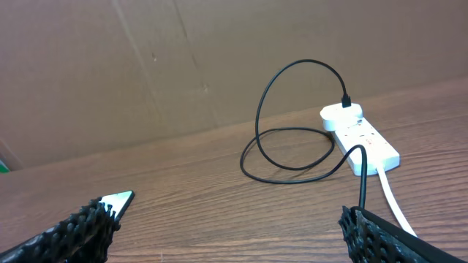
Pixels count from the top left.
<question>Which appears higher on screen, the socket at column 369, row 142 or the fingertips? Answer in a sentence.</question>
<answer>The socket at column 369, row 142 is higher in the shot.</answer>
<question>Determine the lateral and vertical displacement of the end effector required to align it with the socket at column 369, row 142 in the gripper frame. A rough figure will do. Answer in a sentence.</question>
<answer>The sideways and vertical offset from the gripper's axis to the socket at column 369, row 142 is 219mm to the right and 103mm down.</answer>
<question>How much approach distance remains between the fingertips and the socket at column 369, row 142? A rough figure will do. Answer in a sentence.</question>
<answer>The gripper's remaining advance to be level with the socket at column 369, row 142 is 266mm.</answer>
